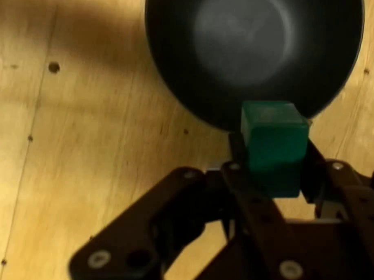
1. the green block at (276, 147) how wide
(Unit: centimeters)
Approx. 2.8 centimetres
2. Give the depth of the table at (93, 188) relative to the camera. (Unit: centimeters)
Approx. 29.2 centimetres
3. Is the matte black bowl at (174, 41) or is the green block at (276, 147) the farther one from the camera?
The matte black bowl
